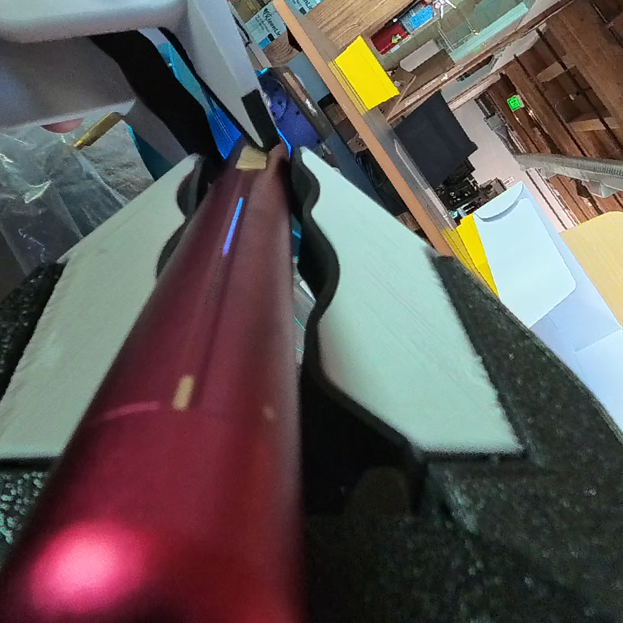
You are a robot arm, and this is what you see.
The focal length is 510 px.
1. I need to know if the surface at (431, 470) is closer than 20 cm to the camera.
A: No
B: Yes
B
2. Is the surface at (107, 289) or is the surface at (193, 401) the farther one from the camera?
A: the surface at (193, 401)
B: the surface at (107, 289)
B
3. Tell me which of the surface at (106, 526) and the surface at (494, 446) is more distant from the lens.
A: the surface at (106, 526)
B: the surface at (494, 446)
B
